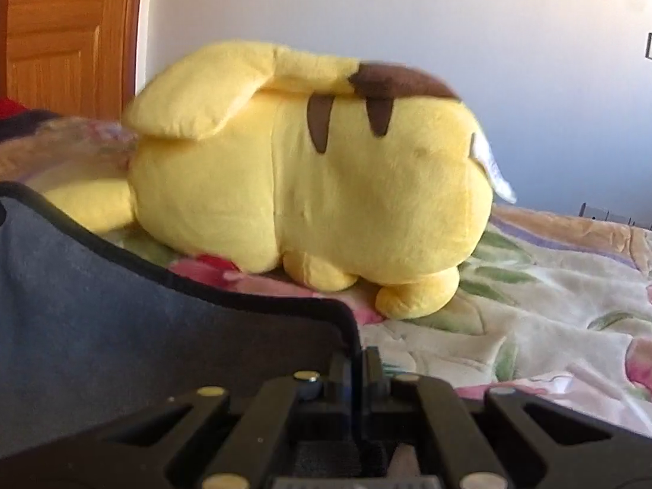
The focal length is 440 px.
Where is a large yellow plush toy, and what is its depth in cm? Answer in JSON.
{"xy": [340, 171], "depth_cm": 37.1}
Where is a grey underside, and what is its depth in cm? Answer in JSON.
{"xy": [105, 326], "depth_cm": 17.9}
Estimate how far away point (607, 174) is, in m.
1.188
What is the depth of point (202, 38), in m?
1.415
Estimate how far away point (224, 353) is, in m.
0.170
